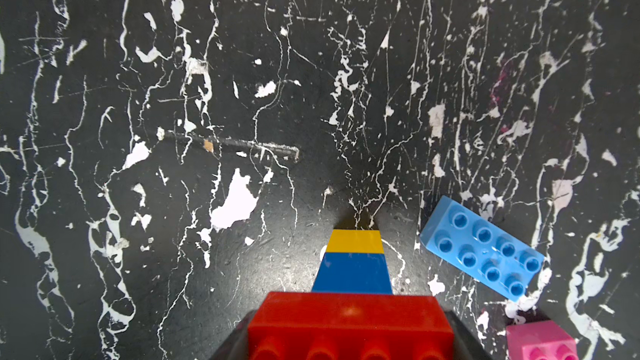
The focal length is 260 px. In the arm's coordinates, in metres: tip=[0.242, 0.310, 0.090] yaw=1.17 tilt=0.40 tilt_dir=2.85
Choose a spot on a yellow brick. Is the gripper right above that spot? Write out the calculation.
Yellow brick: pixel (355, 241)
Spot straight below the gripper: (356, 322)
Error right in the picture ≈ -0.003 m
Error up in the picture ≈ 0.011 m
Picture right, in the arm's axes = (cos(yaw), sin(yaw)) = (cos(1.17), sin(1.17)) = (0.390, 0.921)
Picture up, in the arm's axes = (-sin(yaw), cos(yaw)) = (-0.921, 0.390)
Move = error right * picture right + error up * picture up = -0.003 * (0.390, 0.921) + 0.011 * (-0.921, 0.390) = (-0.011, 0.002) m
Target = tip + move = (0.242, 0.310) + (-0.011, 0.002) = (0.231, 0.312) m
Distance to move = sqrt((-0.011)^2 + 0.002^2) = 0.011 m
Lined up (within 0.02 m)? 0.011 < 0.02, so yes
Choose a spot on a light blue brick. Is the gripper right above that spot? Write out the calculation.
Light blue brick: pixel (483, 249)
Spot straight below the gripper: (356, 322)
Error right in the picture ≈ 0.074 m
Error up in the picture ≈ 0.007 m
Picture right, in the arm's axes = (cos(yaw), sin(yaw)) = (cos(1.17), sin(1.17)) = (0.390, 0.921)
Picture up, in the arm's axes = (-sin(yaw), cos(yaw)) = (-0.921, 0.390)
Move = error right * picture right + error up * picture up = 0.074 * (0.390, 0.921) + 0.007 * (-0.921, 0.390) = (0.022, 0.071) m
Target = tip + move = (0.242, 0.310) + (0.022, 0.071) = (0.264, 0.381) m
Distance to move = sqrt(0.022^2 + 0.071^2) = 0.074 m
Lined up (within 0.02 m)? 0.074 >= 0.02, so no
